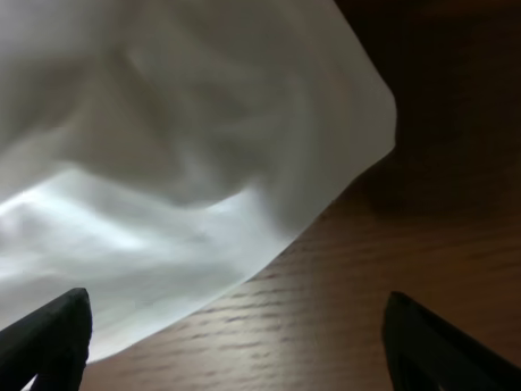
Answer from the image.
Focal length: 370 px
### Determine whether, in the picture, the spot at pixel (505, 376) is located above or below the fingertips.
below

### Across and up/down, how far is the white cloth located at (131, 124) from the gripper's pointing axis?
left by 3.2 cm, up by 4.2 cm

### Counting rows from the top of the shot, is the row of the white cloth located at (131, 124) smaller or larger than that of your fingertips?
smaller

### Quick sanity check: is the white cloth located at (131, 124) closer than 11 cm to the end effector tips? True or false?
true

